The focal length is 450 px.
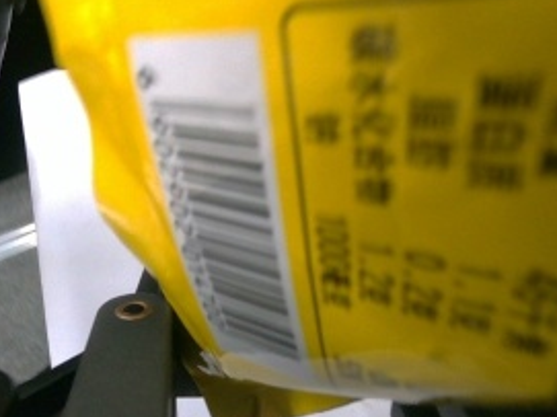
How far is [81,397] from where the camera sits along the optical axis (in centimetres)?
5.9

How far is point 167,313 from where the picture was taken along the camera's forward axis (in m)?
0.079

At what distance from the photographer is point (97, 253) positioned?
0.216 meters

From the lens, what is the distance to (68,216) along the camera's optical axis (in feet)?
0.777

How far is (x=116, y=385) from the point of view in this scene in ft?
0.203

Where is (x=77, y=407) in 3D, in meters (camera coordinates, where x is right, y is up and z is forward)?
(-0.027, -0.027, 0.057)

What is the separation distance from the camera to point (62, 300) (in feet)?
0.650

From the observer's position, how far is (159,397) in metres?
0.060

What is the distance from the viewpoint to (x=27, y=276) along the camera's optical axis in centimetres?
103.9

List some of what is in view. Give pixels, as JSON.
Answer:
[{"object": "barcode", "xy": [227, 218]}]
